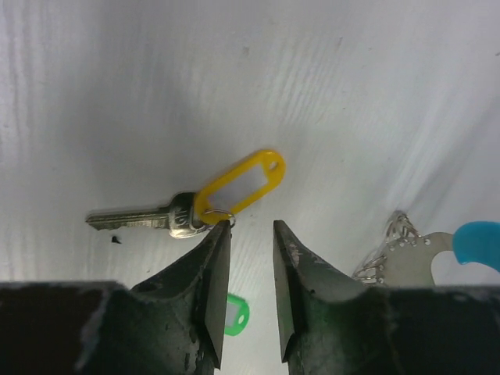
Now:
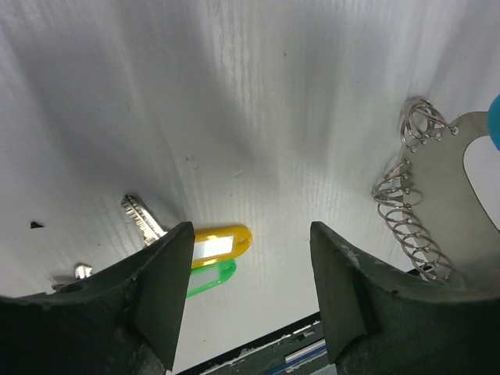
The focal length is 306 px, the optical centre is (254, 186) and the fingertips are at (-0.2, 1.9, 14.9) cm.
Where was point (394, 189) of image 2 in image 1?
[370, 277]
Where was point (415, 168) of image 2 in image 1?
[390, 263]
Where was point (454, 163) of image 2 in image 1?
[423, 266]
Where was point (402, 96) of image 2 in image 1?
[393, 208]
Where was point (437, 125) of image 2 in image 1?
[410, 235]
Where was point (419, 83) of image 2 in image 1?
[404, 203]
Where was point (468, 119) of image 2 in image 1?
[438, 236]
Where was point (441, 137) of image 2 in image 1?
[416, 244]
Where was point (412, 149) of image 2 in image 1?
[390, 248]
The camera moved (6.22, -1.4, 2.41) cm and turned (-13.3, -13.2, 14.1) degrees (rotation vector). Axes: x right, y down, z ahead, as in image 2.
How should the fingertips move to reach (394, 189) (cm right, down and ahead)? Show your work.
Match in image 1: (370, 277)
Lens distortion: small
Corrected for the turn = (370, 277) rotated by (13.3, 13.2, -14.1) degrees = (467, 168)
Parallax in x = 467 - 394 = 73 px
Pixels from centre = 467 - 254 = 213 px
Depth = (focal length * move right - pixels from centre * move ahead) / parallax = (306 * 6.22 - 213 * 2.41) / 73 = (1903.32 - 513.33) / 73 = 1389.99 / 73 = 19.0 cm
Right of the camera = (x - centre x) * depth / focal length = (394 - 254) * 19.0 / 306 = 8.7 cm
Down from the camera = (y - centre y) * depth / focal length = (189 - 186) * 19.0 / 306 = 0.2 cm
Offset = (right, down, depth) - fingertips = (8.7, 0.2, 19.0) - (-0.2, 1.9, 14.9) = (8.9, -1.7, 4.1) cm
Between the fingers? no
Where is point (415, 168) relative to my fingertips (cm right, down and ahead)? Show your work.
Match in image 1: (390, 263)
Lens distortion: small
Corrected for the turn = (390, 263) rotated by (13.3, 13.2, -14.1) degrees = (490, 148)
Parallax in x = 490 - 415 = 75 px
Pixels from centre = 490 - 254 = 236 px
Depth = (focal length * move right - pixels from centre * move ahead) / parallax = (306 * 6.22 - 236 * 2.41) / 75 = (1903.32 - 568.76) / 75 = 1334.56 / 75 = 17.8 cm
Right of the camera = (x - centre x) * depth / focal length = (415 - 254) * 17.8 / 306 = 9.4 cm
Down from the camera = (y - centre y) * depth / focal length = (168 - 186) * 17.8 / 306 = -1.0 cm
Offset = (right, down, depth) - fingertips = (9.4, -1.0, 17.8) - (-0.2, 1.9, 14.9) = (9.6, -2.9, 2.9) cm
Between the fingers? no
